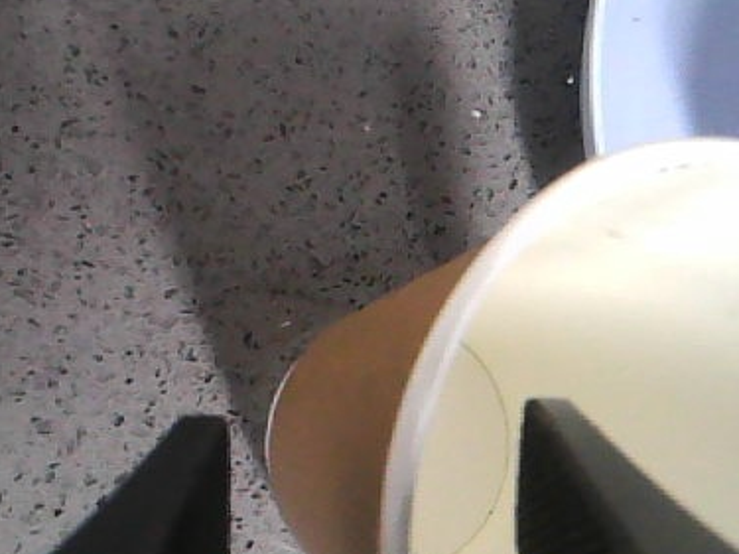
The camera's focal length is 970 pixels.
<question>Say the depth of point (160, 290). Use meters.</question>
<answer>The range from the camera to point (160, 290) is 0.217 m.</answer>
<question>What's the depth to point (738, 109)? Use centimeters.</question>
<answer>In camera coordinates, point (738, 109) has a depth of 24.7 cm.</answer>
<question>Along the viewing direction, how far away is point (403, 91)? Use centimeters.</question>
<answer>Seen from the camera, point (403, 91) lies at a depth of 23.5 cm.</answer>
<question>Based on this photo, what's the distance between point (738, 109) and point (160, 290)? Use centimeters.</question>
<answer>distance from point (738, 109) to point (160, 290) is roughly 15.1 cm</answer>
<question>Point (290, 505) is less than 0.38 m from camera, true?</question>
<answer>yep</answer>
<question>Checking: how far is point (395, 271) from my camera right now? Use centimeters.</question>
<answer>The camera is separated from point (395, 271) by 23.2 cm.</answer>
